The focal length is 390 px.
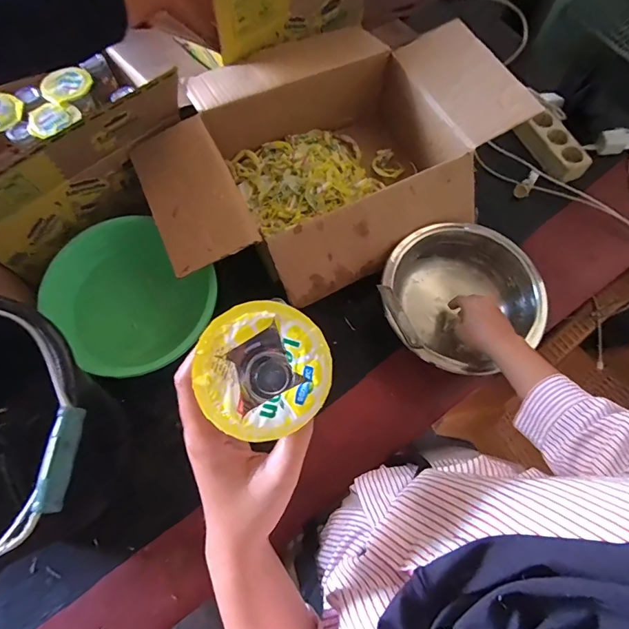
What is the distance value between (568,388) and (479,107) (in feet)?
1.347

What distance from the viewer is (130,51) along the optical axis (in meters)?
0.689

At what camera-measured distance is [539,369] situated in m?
0.434

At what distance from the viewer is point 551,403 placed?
1.318ft

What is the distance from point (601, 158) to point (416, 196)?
41.1cm

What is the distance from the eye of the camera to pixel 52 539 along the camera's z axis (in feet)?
1.654

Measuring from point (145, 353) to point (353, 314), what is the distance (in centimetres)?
31.9

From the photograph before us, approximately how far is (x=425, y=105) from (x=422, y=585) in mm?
638

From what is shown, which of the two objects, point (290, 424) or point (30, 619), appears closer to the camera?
point (290, 424)

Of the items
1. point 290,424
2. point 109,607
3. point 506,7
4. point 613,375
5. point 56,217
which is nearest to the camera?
point 290,424

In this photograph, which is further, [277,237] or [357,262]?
[357,262]

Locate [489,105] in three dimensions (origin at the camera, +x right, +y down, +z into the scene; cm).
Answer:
(25.2, -30.0, 56.9)

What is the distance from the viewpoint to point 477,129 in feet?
1.854

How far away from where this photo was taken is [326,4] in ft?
2.333

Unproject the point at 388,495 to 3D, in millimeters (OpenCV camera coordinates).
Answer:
(70, 171, 371)

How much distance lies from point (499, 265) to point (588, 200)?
0.224 meters

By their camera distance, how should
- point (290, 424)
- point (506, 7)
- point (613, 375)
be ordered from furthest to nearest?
point (613, 375), point (506, 7), point (290, 424)

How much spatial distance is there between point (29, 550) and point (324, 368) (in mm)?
538

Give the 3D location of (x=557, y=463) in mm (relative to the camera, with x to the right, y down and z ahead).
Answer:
(233, 143, 376)

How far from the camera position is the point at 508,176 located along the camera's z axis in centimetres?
70.6

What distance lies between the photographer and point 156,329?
2.018ft

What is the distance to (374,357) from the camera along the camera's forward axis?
1.989 feet
